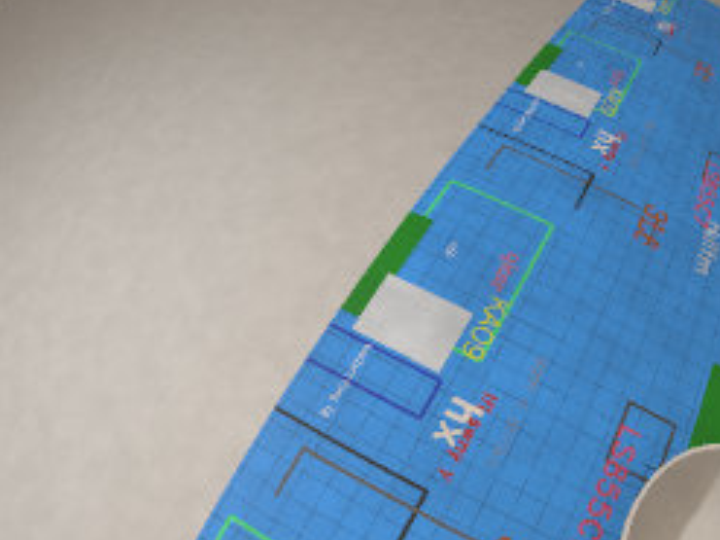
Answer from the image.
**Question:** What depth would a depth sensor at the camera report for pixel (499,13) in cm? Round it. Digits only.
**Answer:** 184

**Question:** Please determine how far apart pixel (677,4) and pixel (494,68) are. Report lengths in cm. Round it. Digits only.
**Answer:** 103

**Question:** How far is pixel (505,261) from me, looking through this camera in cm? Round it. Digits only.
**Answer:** 39

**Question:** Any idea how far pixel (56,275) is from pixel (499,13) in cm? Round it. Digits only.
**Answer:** 176

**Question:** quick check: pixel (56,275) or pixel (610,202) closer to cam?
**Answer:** pixel (610,202)

